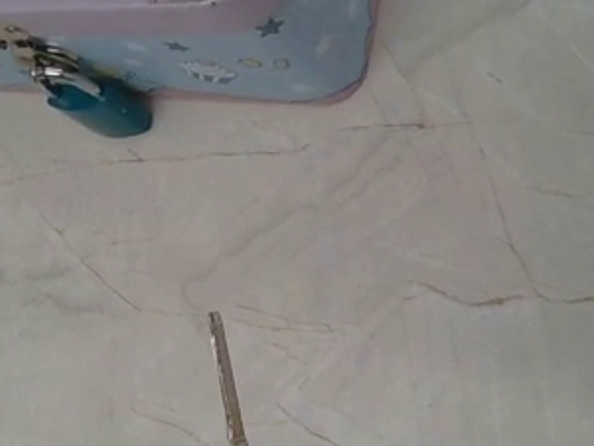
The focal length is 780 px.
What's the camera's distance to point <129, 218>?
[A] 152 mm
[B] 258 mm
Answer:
B
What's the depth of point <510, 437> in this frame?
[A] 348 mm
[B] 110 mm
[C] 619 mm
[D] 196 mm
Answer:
D
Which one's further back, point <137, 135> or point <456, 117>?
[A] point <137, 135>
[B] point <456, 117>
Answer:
A
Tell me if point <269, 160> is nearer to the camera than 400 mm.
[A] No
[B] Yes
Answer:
B
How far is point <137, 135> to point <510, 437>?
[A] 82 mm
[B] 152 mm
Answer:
B
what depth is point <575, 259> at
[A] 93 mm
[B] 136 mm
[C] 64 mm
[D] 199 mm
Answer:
D
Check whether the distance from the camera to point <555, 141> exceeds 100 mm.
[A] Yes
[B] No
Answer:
A
